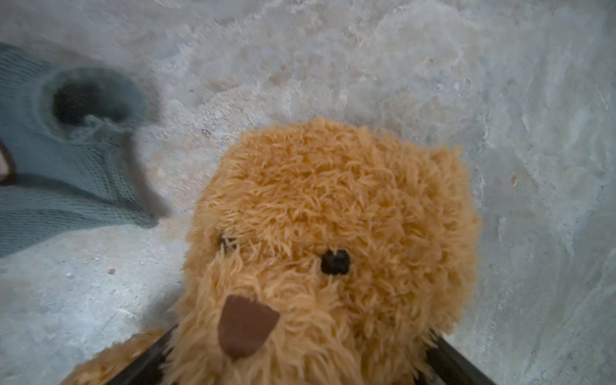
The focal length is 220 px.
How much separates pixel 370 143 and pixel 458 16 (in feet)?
0.636

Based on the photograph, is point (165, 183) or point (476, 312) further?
point (476, 312)

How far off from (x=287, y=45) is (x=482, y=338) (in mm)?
282

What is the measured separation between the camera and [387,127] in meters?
0.176

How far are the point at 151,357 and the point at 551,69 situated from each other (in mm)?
349

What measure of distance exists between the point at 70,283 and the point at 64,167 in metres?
0.072

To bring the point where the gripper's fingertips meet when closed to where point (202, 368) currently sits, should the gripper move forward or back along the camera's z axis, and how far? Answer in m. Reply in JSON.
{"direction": "back", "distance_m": 0.037}

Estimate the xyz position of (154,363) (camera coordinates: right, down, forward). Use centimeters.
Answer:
(-4.5, 4.6, 6.8)

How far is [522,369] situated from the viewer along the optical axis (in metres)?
0.197

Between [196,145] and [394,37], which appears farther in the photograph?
[394,37]

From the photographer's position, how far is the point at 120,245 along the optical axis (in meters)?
0.148

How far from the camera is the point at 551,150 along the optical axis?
0.200 metres

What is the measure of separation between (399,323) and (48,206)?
0.602 ft

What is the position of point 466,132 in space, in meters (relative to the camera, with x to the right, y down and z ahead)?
(0.147, -0.060, 0.187)

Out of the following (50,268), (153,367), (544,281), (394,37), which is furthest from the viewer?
(544,281)

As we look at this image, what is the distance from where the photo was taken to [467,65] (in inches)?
7.36

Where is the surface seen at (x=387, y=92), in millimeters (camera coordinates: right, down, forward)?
(74, -87, 176)

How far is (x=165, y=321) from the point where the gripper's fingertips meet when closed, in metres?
0.110

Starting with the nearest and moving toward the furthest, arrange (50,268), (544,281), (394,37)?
(50,268)
(394,37)
(544,281)

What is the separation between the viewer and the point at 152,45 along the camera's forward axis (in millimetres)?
150

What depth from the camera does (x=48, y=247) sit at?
5.57 inches

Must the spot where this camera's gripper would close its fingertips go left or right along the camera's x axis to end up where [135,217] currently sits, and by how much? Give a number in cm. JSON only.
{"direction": "left", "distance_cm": 9.7}

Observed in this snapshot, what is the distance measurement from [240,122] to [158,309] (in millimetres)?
136

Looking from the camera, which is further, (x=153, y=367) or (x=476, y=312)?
(x=476, y=312)

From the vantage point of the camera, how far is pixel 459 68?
7.31 inches

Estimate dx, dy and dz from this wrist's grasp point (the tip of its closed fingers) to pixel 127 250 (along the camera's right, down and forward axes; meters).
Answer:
(-0.115, -0.023, 0.054)

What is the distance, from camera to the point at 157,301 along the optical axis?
5.95 inches
